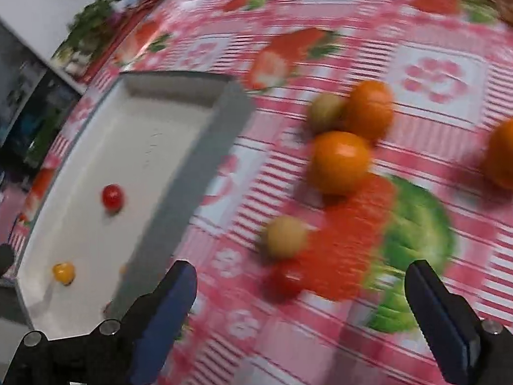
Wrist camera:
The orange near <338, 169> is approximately 3.0 centimeters in width.
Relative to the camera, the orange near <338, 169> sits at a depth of 15.3 centimeters.
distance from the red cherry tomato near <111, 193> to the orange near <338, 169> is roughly 19.1 centimeters
